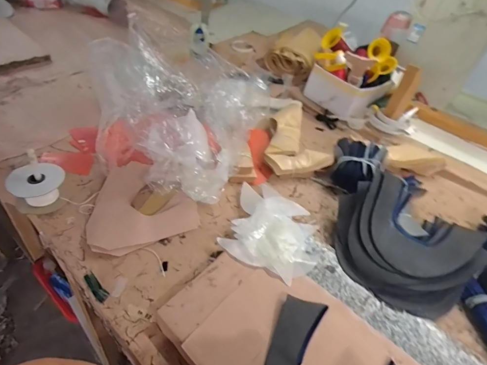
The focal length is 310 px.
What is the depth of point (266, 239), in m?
0.571
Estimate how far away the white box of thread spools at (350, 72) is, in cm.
88.9
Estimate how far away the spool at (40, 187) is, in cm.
57.6
